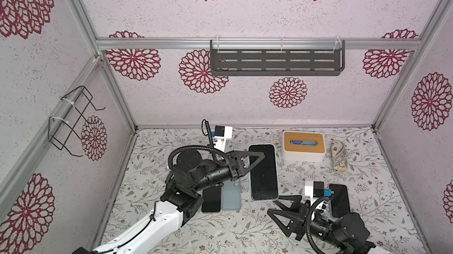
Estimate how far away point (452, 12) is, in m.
0.84
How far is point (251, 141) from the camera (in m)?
1.18
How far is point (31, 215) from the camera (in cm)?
68.6
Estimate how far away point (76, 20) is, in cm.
85.2
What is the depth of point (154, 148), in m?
1.15
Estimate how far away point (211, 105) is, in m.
1.19
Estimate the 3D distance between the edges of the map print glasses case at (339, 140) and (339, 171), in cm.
14.7
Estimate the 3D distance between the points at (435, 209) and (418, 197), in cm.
9.7
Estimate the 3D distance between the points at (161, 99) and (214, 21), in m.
0.43
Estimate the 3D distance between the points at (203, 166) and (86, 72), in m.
0.63
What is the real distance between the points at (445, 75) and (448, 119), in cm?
15.2
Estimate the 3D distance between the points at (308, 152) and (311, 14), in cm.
51.0
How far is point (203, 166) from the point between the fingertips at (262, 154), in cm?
17.3
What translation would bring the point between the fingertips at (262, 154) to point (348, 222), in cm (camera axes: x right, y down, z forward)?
18.7, 15.2, -9.9
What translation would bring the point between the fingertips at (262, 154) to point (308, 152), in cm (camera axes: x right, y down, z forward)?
21.6, -0.2, 38.4
